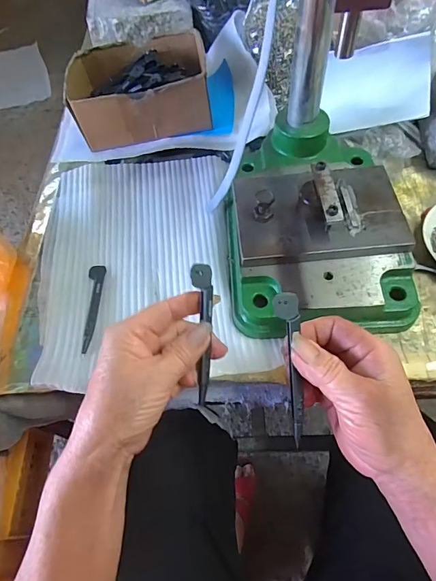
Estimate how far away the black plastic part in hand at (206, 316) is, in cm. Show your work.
Endpoints: (196, 263), (205, 403)
Actual size ~ 9.9 cm
Size in pixels = sqrt((205 - 196)**2 + (403 - 263)**2) = 140 px
Focal length ~ 390 px
Depth = focal length * actual size / size in pixels = 390 * 9.9 / 140 = 27.6 cm
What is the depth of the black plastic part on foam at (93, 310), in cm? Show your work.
Endpoints: (94, 265), (86, 352)
Actual size ~ 8.4 cm
Size in pixels = sqrt((94 - 86)**2 + (352 - 265)**2) = 87 px
Depth = focal length * actual size / size in pixels = 390 * 8.4 / 87 = 37.7 cm
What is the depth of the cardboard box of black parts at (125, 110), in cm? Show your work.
Endpoints: (66, 104), (206, 80)
Actual size ~ 18.0 cm
Size in pixels = sqrt((206 - 66)**2 + (104 - 80)**2) = 142 px
Depth = focal length * actual size / size in pixels = 390 * 18.0 / 142 = 49.4 cm
